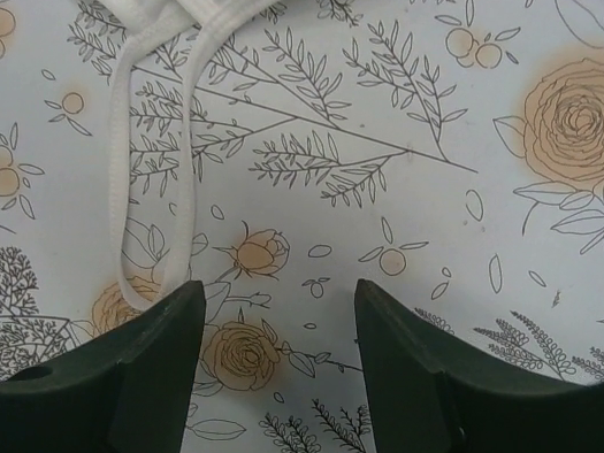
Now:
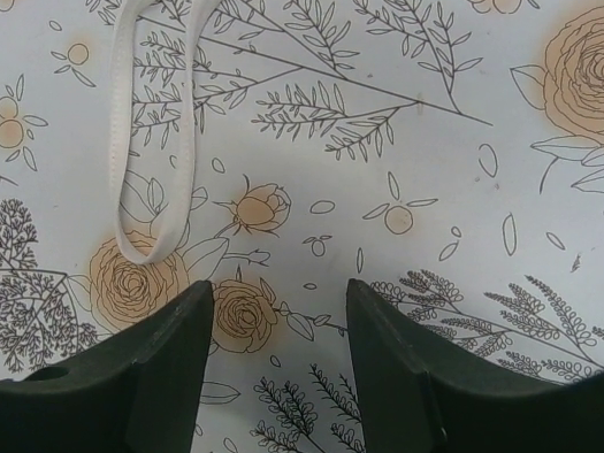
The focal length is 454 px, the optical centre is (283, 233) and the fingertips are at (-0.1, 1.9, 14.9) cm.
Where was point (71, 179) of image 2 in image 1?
[71, 227]
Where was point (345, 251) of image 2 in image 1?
[343, 292]
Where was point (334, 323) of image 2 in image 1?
[334, 360]
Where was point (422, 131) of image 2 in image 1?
[413, 178]
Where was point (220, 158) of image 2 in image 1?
[219, 205]
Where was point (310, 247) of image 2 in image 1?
[309, 289]
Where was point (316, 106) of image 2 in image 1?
[311, 155]
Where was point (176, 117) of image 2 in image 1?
[174, 166]
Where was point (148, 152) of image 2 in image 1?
[148, 200]
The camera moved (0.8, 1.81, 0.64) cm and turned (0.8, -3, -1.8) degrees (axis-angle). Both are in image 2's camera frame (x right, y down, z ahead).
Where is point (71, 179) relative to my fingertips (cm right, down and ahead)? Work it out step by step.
Same point in image 1: (71, 227)
Lens distortion: small
Corrected for the turn = (71, 227) rotated by (-0.8, 3, 1.8) degrees = (100, 227)
Parallax in y = 227 - 179 = 48 px
Pixels from centre = 227 - 233 = -6 px
Depth = (focal length * move down - pixels from centre * move ahead) / parallax = (454 * 1.81 - (-6) * 0.64) / 48 = (821.74 - (-3.84)) / 48 = 825.58 / 48 = 17.2 cm
Right of the camera = (x - centre x) * depth / focal length = (71 - 283) * 17.2 / 454 = -8.0 cm
Down from the camera = (y - centre y) * depth / focal length = (179 - 233) * 17.2 / 454 = -2.0 cm
From the fingertips = (right, down, depth) - fingertips = (-8.0, -2.0, 17.2) - (-0.1, 1.9, 14.9) = (-7.9, -3.9, 2.3) cm
Would closing now pinch that exact spot? no
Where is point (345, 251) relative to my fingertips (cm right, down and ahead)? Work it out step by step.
Same point in image 1: (343, 292)
Lens distortion: small
Corrected for the turn = (343, 292) rotated by (-0.8, 3, 1.8) degrees = (366, 301)
Parallax in y = 301 - 251 = 50 px
Pixels from centre = 301 - 233 = 68 px
Depth = (focal length * move down - pixels from centre * move ahead) / parallax = (454 * 1.81 - 68 * 0.64) / 50 = (821.74 - 43.52) / 50 = 778.22 / 50 = 15.6 cm
Right of the camera = (x - centre x) * depth / focal length = (345 - 283) * 15.6 / 454 = 2.1 cm
Down from the camera = (y - centre y) * depth / focal length = (251 - 233) * 15.6 / 454 = 0.6 cm
From the fingertips = (right, down, depth) - fingertips = (2.1, 0.6, 15.6) - (-0.1, 1.9, 14.9) = (2.2, -1.3, 0.7) cm
Would closing now pinch that exact spot? maybe
